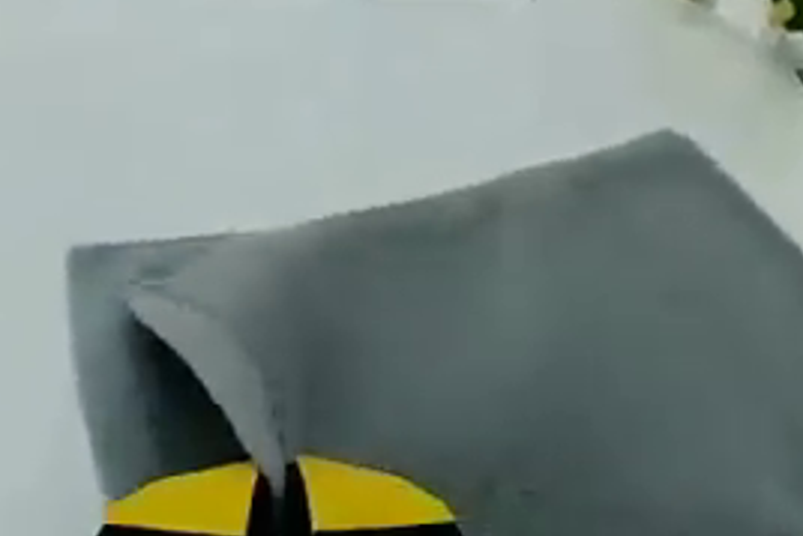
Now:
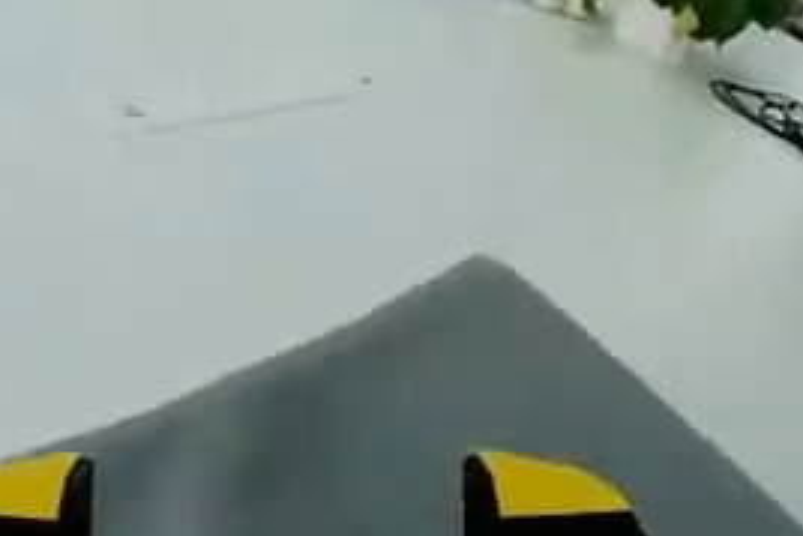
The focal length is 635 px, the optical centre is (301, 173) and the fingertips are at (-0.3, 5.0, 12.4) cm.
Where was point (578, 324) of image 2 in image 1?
[754, 200]
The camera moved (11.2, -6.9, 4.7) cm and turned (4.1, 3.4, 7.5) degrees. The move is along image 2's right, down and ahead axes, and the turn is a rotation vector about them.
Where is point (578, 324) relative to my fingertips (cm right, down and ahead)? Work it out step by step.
Same point in image 1: (754, 200)
Lens distortion: too large to triangulate
Depth by eye ≈ 30.0 cm
Right of the camera ≈ 14.4 cm
Down from the camera ≈ 7.9 cm
From the fingertips = (right, down, depth) − fingertips = (14.4, 7.9, 30.0) − (-0.3, 5.0, 12.4) = (14.7, 2.9, 17.6) cm
Between the fingers? no
